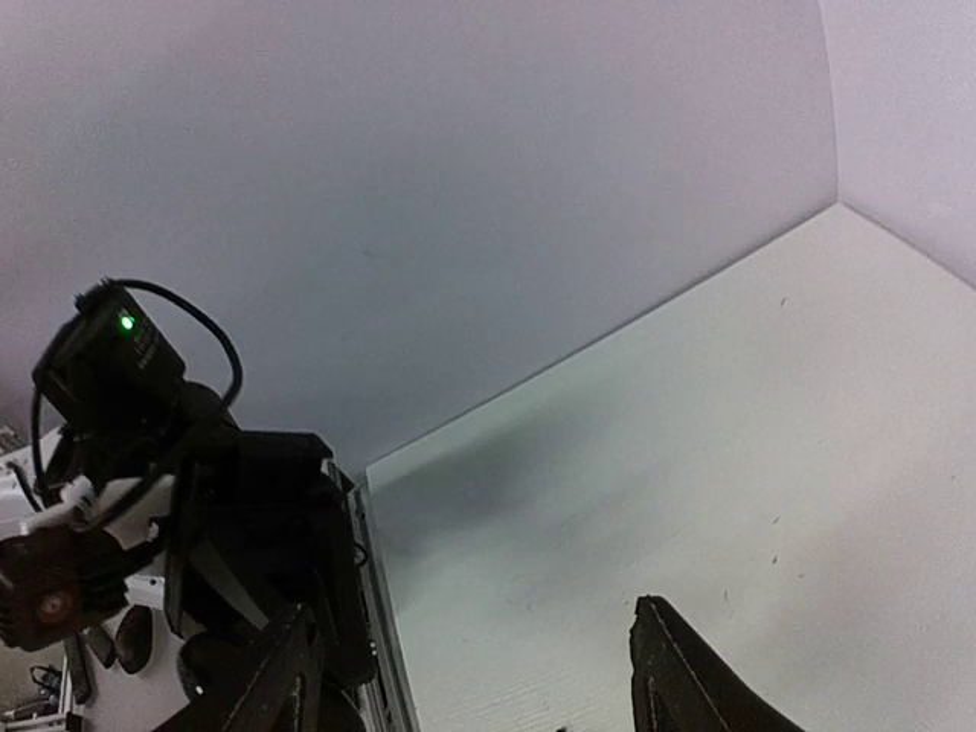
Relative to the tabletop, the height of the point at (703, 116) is 19 cm.
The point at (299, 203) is 30 cm above the tabletop.
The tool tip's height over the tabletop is 32 cm.
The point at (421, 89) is 33 cm above the tabletop.
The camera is 42 cm above the tabletop.
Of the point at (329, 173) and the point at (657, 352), the point at (329, 173) is higher.
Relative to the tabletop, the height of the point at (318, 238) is 27 cm.
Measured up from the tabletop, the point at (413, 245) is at 21 cm.
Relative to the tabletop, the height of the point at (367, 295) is 19 cm.
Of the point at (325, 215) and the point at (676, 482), the point at (676, 482) is lower.
